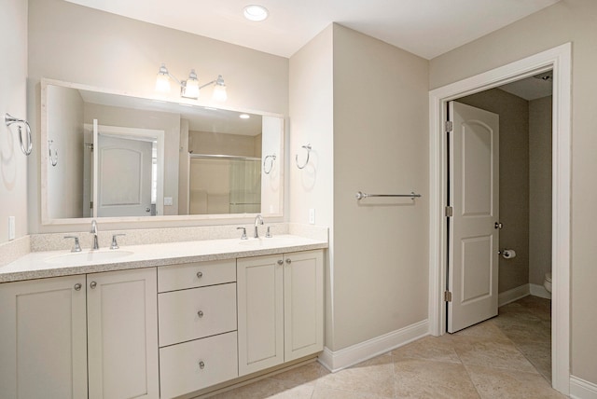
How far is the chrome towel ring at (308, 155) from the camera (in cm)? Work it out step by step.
Edge pixels: (304, 144), (299, 169)
Actual size ≈ 20.3 cm
Apparent size = √((304 − 299)² + (169 − 144)²) = 25 px
Focal length ≈ 310 px
Depth = focal length × actual size / apparent size = 310 × 20.3 / 25 = 251.7 cm
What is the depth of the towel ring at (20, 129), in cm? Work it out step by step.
Edge pixels: (5, 112), (30, 153)
Actual size ≈ 25.9 cm
Apparent size = √((30 − 5)² + (153 − 112)²) = 48 px
Depth = focal length × actual size / apparent size = 310 × 25.9 / 48 = 167.3 cm
